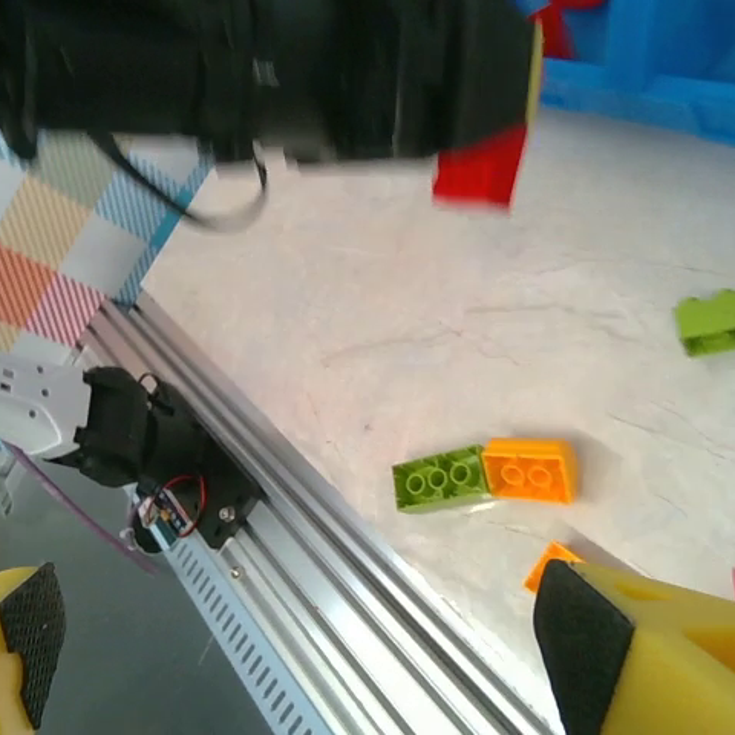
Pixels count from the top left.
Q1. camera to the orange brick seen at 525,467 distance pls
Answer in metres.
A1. 0.35 m

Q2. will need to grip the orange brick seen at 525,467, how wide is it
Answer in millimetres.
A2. 36 mm

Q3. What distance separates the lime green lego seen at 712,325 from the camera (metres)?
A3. 0.31 m

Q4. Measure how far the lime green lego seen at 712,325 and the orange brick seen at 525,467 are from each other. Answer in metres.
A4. 0.12 m

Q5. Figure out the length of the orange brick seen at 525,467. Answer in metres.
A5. 0.05 m

